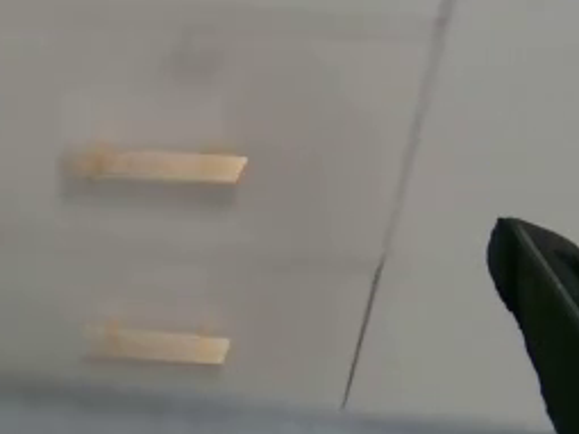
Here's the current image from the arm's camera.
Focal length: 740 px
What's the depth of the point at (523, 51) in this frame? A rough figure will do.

~56 centimeters

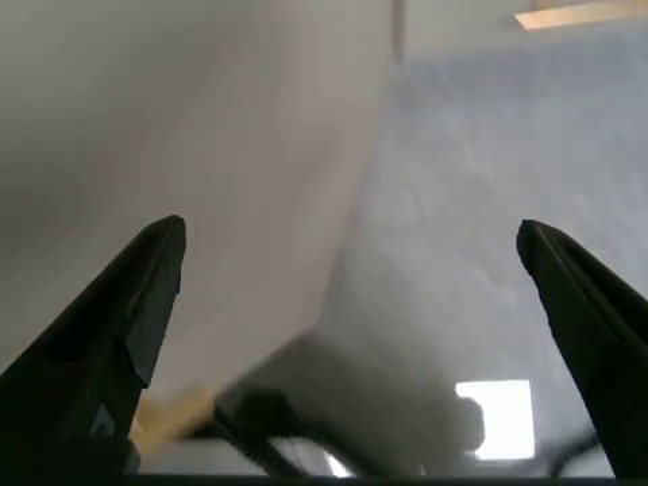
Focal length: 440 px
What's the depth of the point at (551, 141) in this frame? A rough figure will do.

~68 centimeters

